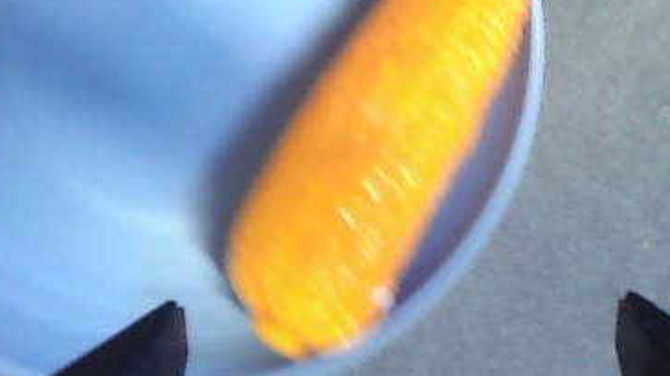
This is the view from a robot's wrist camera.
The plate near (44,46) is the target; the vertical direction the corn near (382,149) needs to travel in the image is up.
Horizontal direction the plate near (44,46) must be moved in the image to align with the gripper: right.
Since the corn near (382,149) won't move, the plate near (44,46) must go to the right in the image to meet it.
